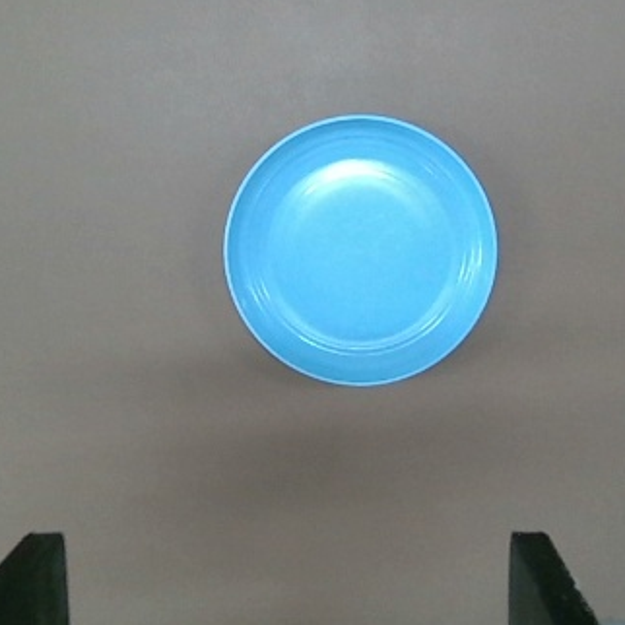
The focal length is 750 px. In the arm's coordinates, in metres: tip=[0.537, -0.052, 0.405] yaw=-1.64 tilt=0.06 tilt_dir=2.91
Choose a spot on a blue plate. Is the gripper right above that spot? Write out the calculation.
Blue plate: at (360, 235)
Where the gripper would land: (329, 268)
Error right in the image ~ 0.023 m
Error up in the image ~ 0.025 m
Image right, in the arm's axes = (cos(yaw), sin(yaw)) = (cos(-1.64), sin(-1.64)) = (-0.069, -0.998)
Image up, in the arm's axes = (-sin(yaw), cos(yaw)) = (0.998, -0.069)
Move = error right * image right + error up * image up = 0.023 * (-0.069, -0.998) + 0.025 * (0.998, -0.069) = (0.023, -0.025) m
Goal = tip + move = (0.537, -0.052) + (0.023, -0.025) = (0.560, -0.077) m
Distance to move = sqrt(0.023**2 + (-0.025)**2) = 0.034 m
Lined up (within 0.02 m)? 0.034 >= 0.02, so no
